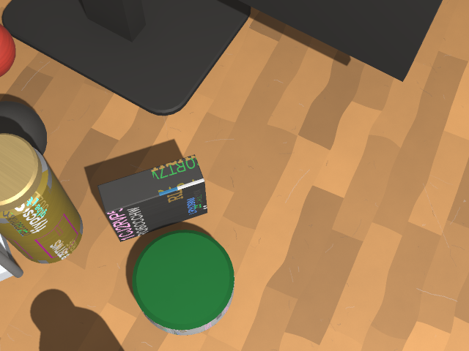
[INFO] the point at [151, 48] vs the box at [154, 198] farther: point at [151, 48]
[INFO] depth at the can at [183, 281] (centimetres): 53.1
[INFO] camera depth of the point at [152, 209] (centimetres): 53.7
